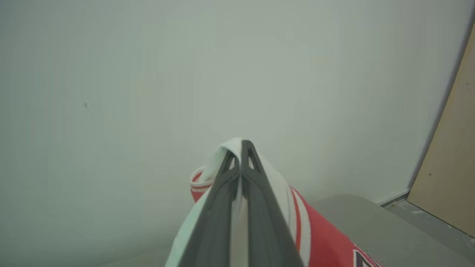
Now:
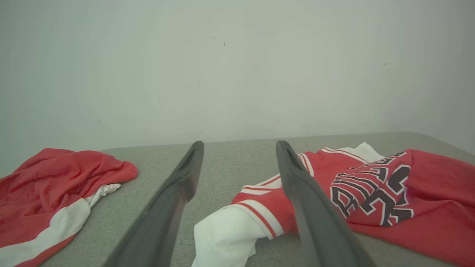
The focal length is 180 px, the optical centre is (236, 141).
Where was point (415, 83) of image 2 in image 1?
[349, 139]
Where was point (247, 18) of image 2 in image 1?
[138, 63]
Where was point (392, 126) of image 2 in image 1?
[329, 182]
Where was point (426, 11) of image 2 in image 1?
[360, 66]
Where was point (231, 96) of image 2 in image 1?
[120, 174]
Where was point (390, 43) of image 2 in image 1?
[325, 100]
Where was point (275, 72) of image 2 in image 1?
[189, 137]
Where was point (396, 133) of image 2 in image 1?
[340, 214]
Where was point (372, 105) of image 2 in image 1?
[309, 165]
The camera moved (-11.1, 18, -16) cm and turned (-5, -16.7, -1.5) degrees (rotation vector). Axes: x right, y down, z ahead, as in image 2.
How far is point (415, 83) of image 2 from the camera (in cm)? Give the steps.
In image 1: (349, 139)
Lens distortion: too large to triangulate
Estimated depth: about 66.1 cm
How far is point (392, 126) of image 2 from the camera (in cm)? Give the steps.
In image 1: (329, 182)
Lens distortion: too large to triangulate
Estimated depth: about 72.4 cm
